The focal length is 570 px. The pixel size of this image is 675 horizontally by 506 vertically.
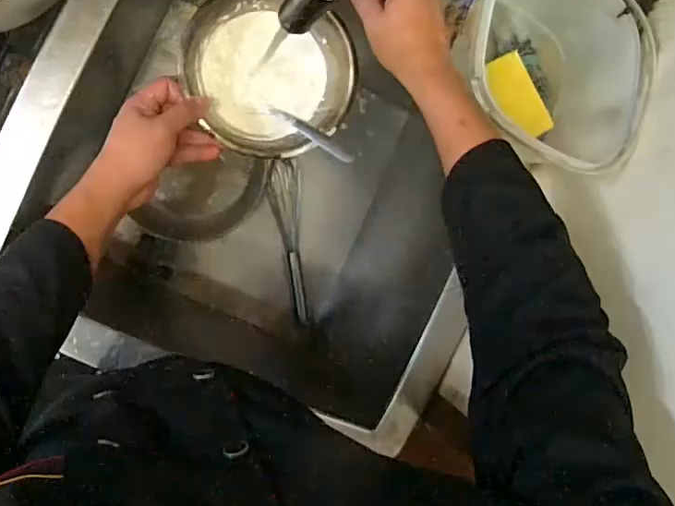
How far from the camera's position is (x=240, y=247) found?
1005 mm

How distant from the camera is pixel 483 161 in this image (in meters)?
0.455

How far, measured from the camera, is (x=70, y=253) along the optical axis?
16.26 inches

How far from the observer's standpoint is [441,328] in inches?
28.68

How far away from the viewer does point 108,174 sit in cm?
44.1

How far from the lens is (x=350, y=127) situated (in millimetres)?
1107

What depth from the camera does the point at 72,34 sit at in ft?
1.796

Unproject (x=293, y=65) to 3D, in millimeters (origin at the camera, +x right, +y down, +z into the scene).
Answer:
(-43, -198, 581)

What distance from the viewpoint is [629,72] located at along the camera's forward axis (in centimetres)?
57.7

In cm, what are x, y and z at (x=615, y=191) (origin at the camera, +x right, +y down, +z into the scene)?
(31.0, -5.6, 57.0)

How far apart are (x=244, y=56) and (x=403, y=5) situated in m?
0.181

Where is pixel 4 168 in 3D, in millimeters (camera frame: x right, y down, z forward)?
(-368, -90, 551)

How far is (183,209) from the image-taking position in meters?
0.945
